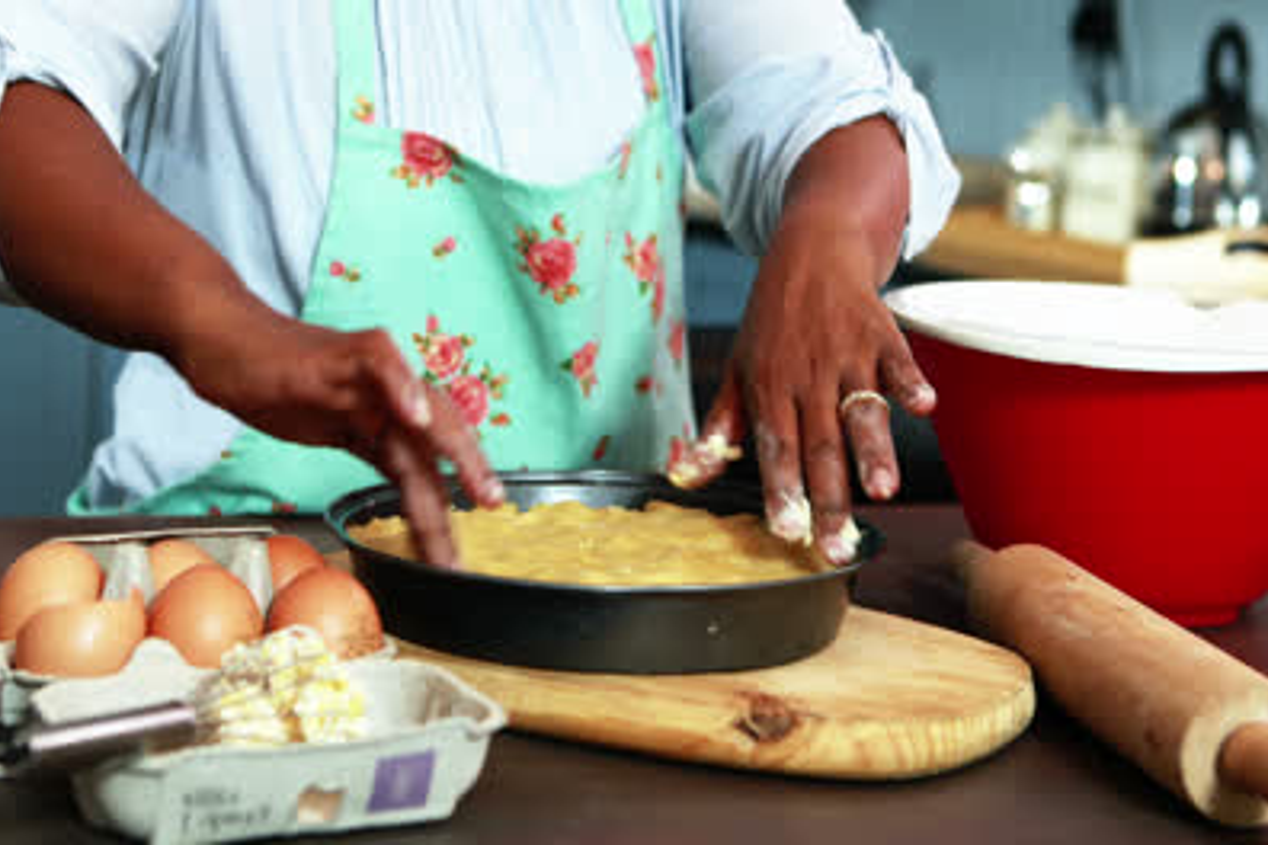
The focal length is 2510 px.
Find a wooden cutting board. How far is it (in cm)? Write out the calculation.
Pixel: (792, 705)
Endpoints: (408, 654), (1029, 705)
Size in pixels = sqrt((1029 - 408)^2 + (705 - 654)^2) = 623 px
Physical size: about 26.4 cm
Depth = focal length * physical size / size in pixels = 2510 * 26.4 / 623 = 106.4 cm
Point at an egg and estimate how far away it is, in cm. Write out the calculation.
Pixel: (81, 638)
Endpoints: (14, 654), (142, 625)
Size in pixels = sqrt((142 - 14)^2 + (654 - 625)^2) = 131 px
Physical size: about 5.2 cm
Depth = focal length * physical size / size in pixels = 2510 * 5.2 / 131 = 99.6 cm
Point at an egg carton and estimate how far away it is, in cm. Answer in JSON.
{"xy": [120, 587], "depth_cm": 108.0}
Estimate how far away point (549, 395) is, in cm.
156.8
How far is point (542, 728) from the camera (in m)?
1.06
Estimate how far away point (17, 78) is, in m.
1.26
